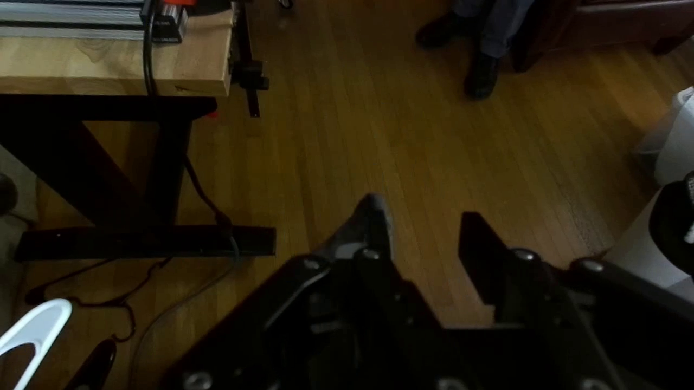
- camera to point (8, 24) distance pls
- 47.8 cm
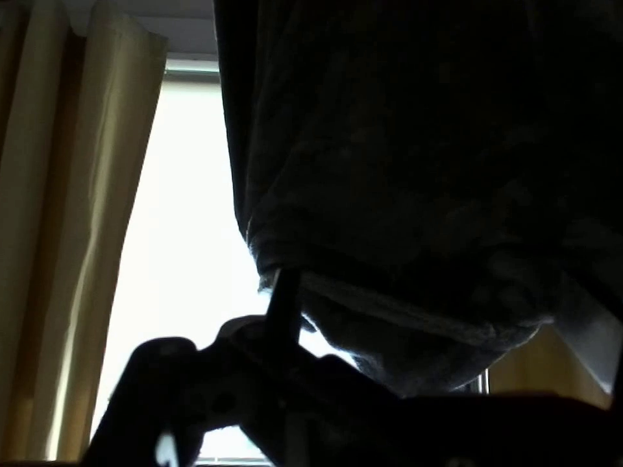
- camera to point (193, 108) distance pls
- 138.5 cm
